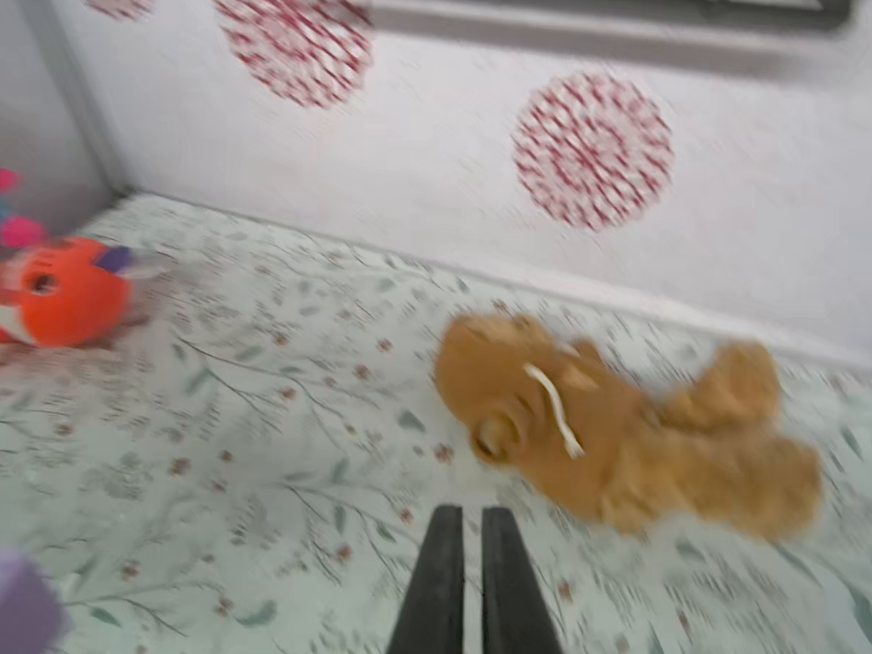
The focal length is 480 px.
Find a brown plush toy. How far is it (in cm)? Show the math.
Position in the image: (630, 458)
Edge pixels: (450, 408), (816, 453)
Size in the image = sqrt((816 - 450)**2 + (453 - 408)**2) = 369 px
Physical size ~ 26.9 cm
Depth = focal length * physical size / size in the image = 480 * 26.9 / 369 = 35.0 cm
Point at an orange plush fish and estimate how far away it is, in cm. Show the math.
Position in the image: (49, 299)
Edge pixels: (27, 250), (52, 346)
Size in the image = sqrt((52 - 27)**2 + (346 - 250)**2) = 99 px
Physical size ~ 9.6 cm
Depth = focal length * physical size / size in the image = 480 * 9.6 / 99 = 46.5 cm
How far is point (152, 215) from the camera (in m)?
0.72
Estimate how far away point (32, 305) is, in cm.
46.7
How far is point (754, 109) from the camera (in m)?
0.45
